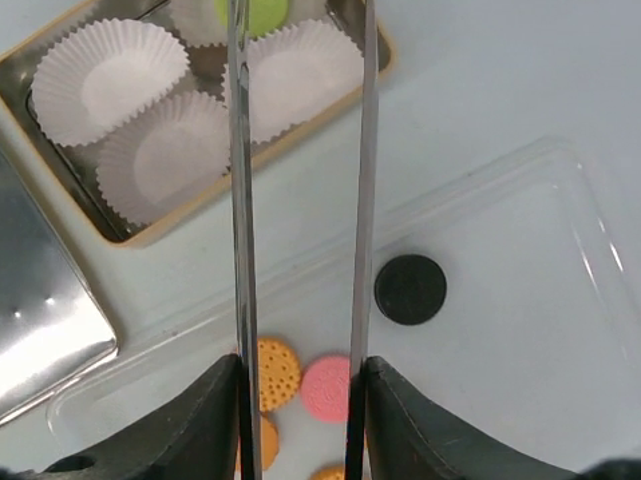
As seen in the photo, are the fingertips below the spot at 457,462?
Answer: no
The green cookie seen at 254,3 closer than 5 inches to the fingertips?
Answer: no
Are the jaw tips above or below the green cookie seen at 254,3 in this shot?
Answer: below
